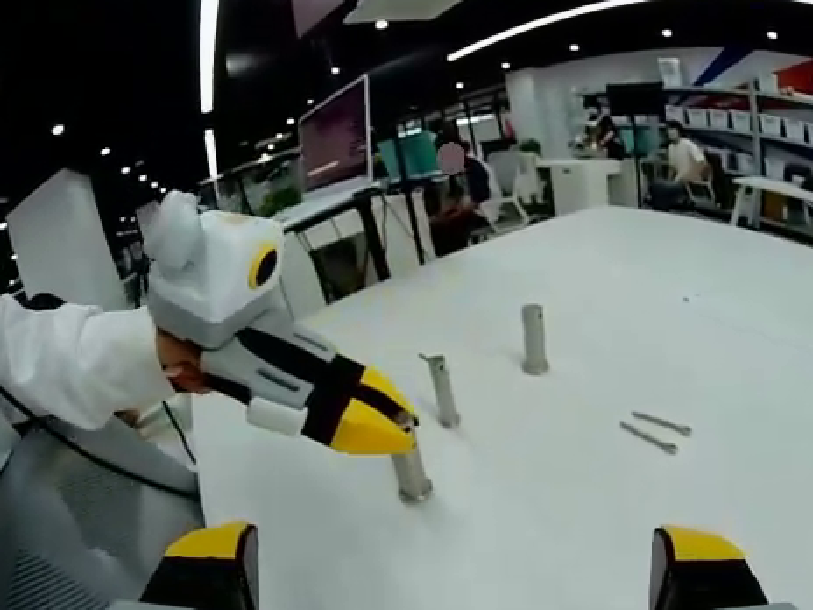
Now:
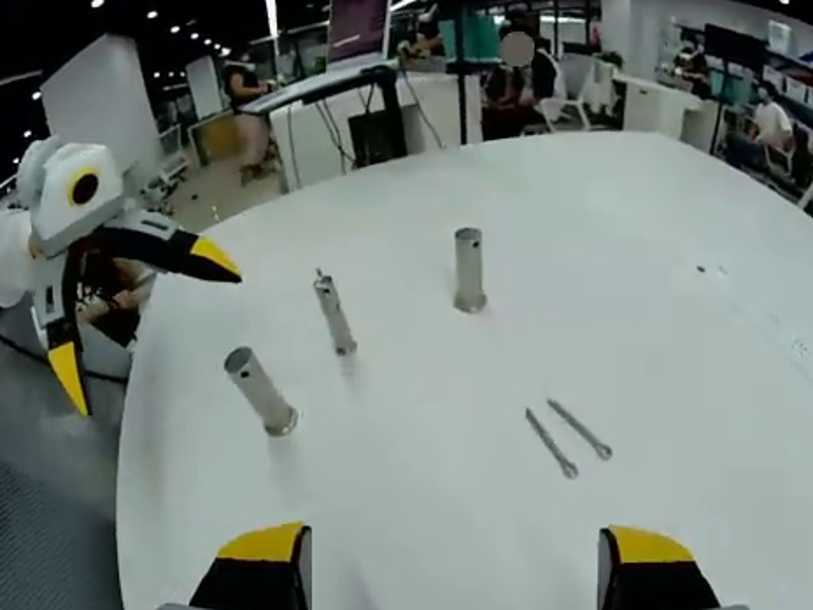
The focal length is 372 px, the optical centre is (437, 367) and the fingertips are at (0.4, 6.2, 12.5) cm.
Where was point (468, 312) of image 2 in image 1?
[537, 375]
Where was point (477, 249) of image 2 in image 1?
[541, 320]
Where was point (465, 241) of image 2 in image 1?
[531, 314]
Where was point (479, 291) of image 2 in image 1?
[543, 356]
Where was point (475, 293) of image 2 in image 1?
[541, 358]
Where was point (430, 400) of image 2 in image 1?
[544, 439]
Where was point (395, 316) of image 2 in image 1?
[479, 390]
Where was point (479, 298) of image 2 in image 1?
[544, 362]
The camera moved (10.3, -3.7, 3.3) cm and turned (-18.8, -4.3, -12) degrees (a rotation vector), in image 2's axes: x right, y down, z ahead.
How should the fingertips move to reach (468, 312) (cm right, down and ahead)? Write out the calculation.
Same point in image 1: (537, 375)
Lens distortion: small
With the camera's turn undone = (537, 375) rotated by (18.8, 4.3, 12) degrees = (581, 275)
Parallax in x = 581 − 468 = 113 px
Pixels from centre = 581 − 437 = 144 px
Depth = (focal length × move right − pixels from centre × move ahead) / parallax = (372 × 10.3 − 144 × 3.3) / 113 = (3831.6 − 475.2) / 113 = 3356.4 / 113 = 29.7 cm
Right of the camera = (x − centre x) × depth / focal length = (468 − 437) × 29.7 / 372 = 2.5 cm
Down from the camera = (y − centre y) × depth / focal length = (312 − 367) × 29.7 / 372 = -4.4 cm
From the fingertips = (right, down, depth) − fingertips = (2.5, -4.4, 29.7) − (0.4, 6.2, 12.5) = (2.1, -10.6, 17.2) cm
Is that point where the fingertips would close? no
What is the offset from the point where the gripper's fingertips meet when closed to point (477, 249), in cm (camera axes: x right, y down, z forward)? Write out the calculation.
Same point in image 1: (541, 320)
Lens distortion: small
With the camera's turn undone = (541, 320) rotated by (18.8, 4.3, 12) degrees = (606, 213)
Parallax in x = 606 − 477 = 129 px
Pixels from centre = 606 − 437 = 169 px
Depth = (focal length × move right − pixels from centre × move ahead) / parallax = (372 × 10.3 − 169 × 3.3) / 129 = (3831.6 − 557.7) / 129 = 3273.9 / 129 = 25.4 cm
Right of the camera ≈ 2.8 cm
Down from the camera ≈ -8.3 cm
From the fingertips = (right, down, depth) − fingertips = (2.8, -8.3, 25.4) − (0.4, 6.2, 12.5) = (2.4, -14.5, 12.9) cm
Is that point where the fingertips would close? no
